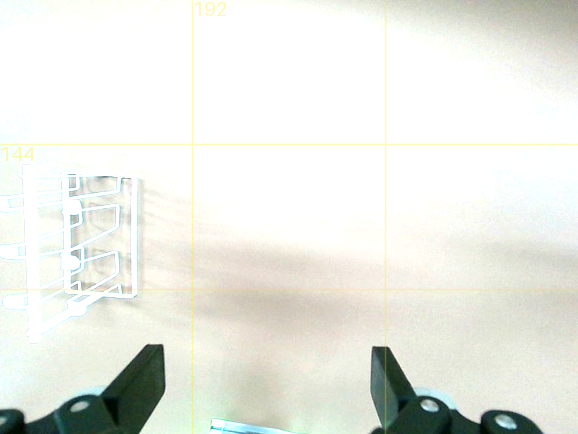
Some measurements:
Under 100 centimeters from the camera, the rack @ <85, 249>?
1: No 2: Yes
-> 2
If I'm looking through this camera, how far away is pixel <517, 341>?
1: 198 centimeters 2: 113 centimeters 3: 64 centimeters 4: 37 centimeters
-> 3
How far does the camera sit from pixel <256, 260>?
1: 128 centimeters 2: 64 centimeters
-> 2
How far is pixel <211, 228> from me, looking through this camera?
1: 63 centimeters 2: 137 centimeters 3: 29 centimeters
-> 1
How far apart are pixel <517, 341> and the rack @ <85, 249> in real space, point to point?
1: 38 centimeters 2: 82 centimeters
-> 2
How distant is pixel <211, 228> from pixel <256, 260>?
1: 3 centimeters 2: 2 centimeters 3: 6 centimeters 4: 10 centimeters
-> 4
